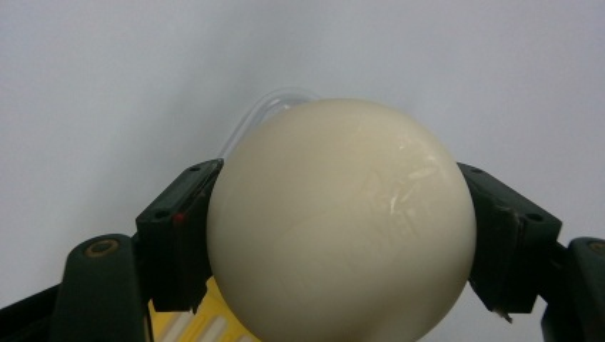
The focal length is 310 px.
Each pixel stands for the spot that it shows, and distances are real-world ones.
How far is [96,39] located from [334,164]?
7.40 inches

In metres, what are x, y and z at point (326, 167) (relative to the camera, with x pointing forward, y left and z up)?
(0.069, -0.005, 0.001)

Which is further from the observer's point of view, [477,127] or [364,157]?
[477,127]

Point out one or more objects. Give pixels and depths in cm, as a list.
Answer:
- cream ball (340,220): 6.8 cm

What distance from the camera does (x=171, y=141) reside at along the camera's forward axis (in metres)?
0.178

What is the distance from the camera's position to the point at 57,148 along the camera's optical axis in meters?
0.182

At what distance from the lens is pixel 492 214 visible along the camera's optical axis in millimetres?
74

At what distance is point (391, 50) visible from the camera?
171 millimetres

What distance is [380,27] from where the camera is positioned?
172 millimetres

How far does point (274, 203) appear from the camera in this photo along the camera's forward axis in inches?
2.75

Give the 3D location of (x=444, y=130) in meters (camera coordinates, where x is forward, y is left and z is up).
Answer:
(0.169, -0.078, 0.022)

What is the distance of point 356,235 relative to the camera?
0.222 ft

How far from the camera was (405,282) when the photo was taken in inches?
2.69

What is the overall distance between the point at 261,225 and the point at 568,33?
0.200 meters

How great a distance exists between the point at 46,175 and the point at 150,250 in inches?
6.50

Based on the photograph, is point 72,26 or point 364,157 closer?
point 364,157

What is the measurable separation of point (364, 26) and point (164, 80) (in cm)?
11.8
